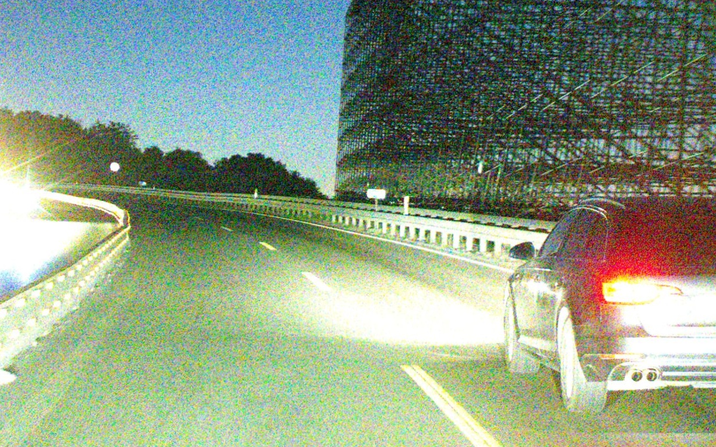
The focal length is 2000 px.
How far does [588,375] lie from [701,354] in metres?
1.93

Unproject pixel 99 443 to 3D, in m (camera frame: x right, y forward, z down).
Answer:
(-1.52, 11.69, 1.28)

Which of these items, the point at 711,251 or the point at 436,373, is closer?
the point at 711,251

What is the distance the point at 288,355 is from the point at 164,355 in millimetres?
1097

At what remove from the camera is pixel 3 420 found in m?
12.7

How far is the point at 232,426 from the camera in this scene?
1243 cm

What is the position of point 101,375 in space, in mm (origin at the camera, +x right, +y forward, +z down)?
(-2015, 15643, 1190)

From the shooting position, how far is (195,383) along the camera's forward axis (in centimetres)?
1511

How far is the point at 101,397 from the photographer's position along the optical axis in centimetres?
1411

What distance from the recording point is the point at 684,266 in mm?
11702

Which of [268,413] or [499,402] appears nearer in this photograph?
[268,413]

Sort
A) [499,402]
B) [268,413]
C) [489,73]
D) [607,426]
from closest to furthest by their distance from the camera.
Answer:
[607,426]
[268,413]
[499,402]
[489,73]

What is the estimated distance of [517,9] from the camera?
7144 cm

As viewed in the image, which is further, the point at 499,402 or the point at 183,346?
the point at 183,346

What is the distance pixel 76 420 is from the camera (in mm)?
12750

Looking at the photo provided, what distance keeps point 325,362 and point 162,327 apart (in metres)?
4.37

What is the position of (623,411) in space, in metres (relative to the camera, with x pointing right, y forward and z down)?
(1.59, 12.04, 1.12)

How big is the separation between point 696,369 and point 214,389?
4473 millimetres

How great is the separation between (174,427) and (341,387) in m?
2.63

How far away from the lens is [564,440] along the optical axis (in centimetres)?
1201

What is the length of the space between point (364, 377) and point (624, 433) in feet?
13.0

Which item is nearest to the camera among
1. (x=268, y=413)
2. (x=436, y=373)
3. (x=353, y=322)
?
(x=268, y=413)

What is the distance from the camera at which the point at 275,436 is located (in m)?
12.0
